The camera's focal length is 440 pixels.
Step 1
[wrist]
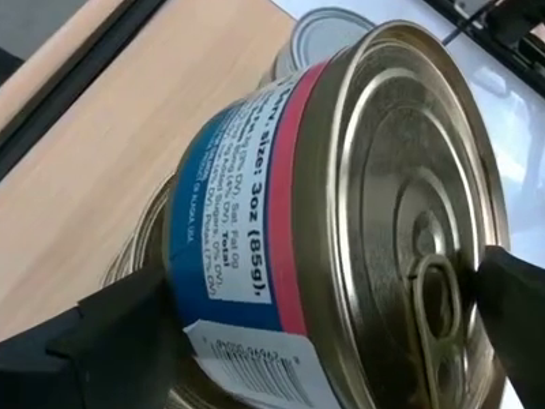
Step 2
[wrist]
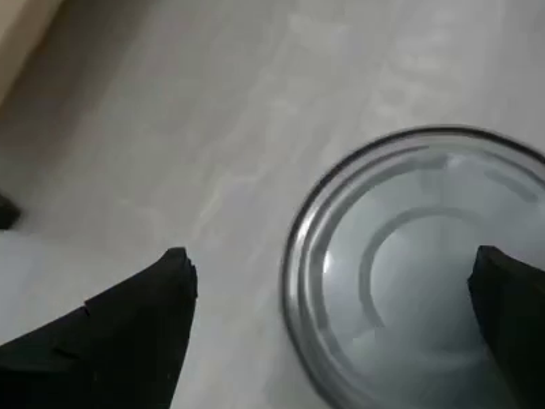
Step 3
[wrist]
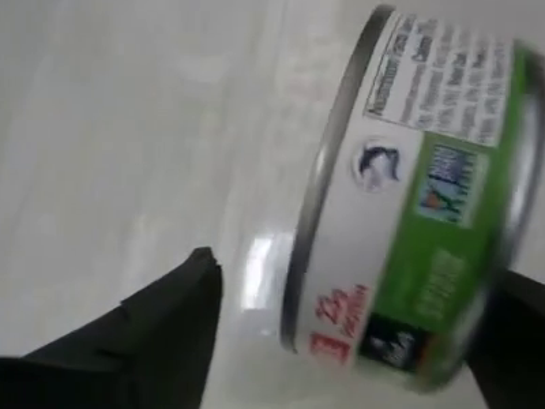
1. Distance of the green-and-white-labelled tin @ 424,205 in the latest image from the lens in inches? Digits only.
2.7
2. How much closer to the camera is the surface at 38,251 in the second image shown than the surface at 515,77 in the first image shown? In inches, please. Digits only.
15.7
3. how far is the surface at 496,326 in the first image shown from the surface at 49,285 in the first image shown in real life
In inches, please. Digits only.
9.2
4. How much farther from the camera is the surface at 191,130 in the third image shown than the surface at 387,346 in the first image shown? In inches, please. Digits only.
3.9
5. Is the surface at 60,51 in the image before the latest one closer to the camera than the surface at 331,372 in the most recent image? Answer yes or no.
no
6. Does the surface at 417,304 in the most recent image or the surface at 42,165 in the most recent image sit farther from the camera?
surface at 42,165 in the most recent image
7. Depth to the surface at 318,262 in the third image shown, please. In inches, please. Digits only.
2.9
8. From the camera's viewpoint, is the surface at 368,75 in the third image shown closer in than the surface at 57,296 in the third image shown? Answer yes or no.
yes
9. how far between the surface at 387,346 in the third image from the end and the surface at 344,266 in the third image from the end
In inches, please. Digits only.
0.9
